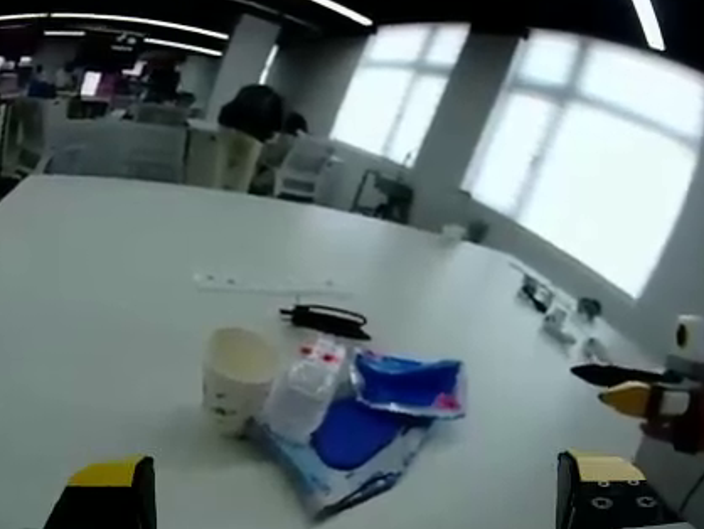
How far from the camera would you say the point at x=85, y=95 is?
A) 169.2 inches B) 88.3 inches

B

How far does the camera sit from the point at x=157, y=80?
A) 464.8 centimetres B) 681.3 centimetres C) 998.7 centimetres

A

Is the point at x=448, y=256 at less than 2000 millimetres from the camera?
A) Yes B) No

A

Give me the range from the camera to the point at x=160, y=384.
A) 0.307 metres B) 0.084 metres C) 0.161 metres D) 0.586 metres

A

